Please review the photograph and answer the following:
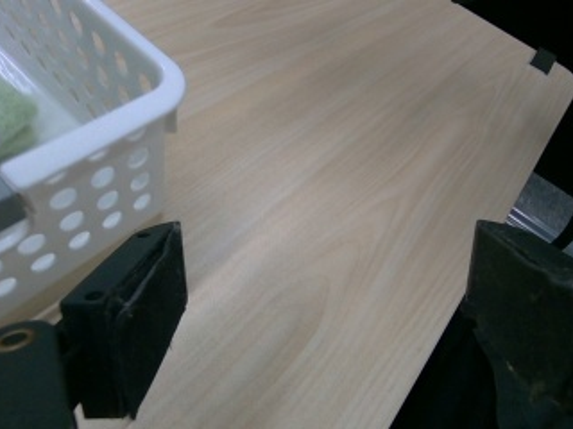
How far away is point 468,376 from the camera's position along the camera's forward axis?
0.26m

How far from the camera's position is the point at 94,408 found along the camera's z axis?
2.64 inches

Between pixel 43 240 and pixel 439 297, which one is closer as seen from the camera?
pixel 43 240

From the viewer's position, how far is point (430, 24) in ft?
1.26

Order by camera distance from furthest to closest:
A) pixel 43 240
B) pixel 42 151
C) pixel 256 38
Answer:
pixel 256 38 → pixel 43 240 → pixel 42 151

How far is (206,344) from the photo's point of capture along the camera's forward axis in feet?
0.55

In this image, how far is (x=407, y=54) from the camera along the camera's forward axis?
1.116 feet

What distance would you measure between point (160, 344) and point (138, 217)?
0.367 feet

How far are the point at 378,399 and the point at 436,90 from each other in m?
0.25

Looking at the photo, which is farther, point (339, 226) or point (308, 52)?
point (308, 52)

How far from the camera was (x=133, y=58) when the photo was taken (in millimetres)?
145

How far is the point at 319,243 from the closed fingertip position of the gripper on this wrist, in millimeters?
97

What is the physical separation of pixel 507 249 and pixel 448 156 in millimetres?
215

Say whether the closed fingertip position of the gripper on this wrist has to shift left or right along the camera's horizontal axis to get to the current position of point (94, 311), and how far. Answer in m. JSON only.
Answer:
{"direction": "left", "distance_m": 0.044}

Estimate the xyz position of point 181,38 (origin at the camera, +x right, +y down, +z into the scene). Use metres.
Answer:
(-0.076, -0.128, 0.284)

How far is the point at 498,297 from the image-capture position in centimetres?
7.9

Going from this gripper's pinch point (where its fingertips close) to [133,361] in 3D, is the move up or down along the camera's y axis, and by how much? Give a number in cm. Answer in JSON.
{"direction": "down", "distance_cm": 1.9}

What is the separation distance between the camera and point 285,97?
0.893ft

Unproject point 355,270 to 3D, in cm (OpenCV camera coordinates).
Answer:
(3.6, 3.0, 20.4)

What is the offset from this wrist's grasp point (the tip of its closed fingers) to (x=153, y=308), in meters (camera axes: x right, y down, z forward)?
(-0.039, 0.011, -0.035)

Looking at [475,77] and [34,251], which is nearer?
[34,251]

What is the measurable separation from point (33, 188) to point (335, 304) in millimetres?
136

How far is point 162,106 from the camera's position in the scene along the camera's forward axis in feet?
0.41

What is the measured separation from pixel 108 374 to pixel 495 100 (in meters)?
0.36

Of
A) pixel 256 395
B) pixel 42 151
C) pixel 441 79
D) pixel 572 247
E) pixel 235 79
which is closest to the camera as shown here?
pixel 42 151

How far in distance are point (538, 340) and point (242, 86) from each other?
241 millimetres

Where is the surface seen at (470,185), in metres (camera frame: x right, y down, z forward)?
(0.126, -0.020, 0.262)
